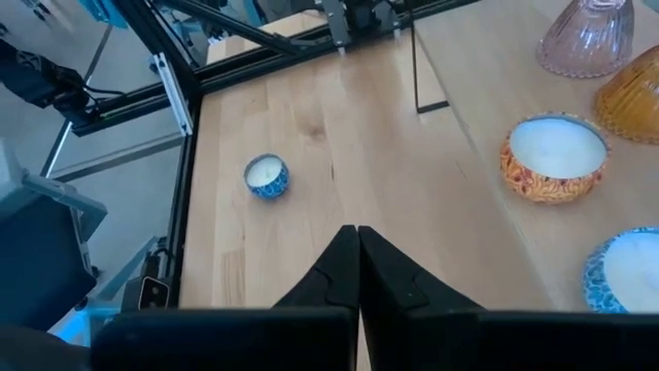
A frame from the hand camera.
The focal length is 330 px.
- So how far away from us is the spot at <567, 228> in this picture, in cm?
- 21.9 centimeters
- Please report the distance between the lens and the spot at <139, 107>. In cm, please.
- 68.9 centimeters
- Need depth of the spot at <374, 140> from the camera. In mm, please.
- 496 millimeters
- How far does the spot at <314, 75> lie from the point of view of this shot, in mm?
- 621 millimeters
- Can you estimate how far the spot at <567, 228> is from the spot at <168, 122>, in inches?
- 88.0 inches
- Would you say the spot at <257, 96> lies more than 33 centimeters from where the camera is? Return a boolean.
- true
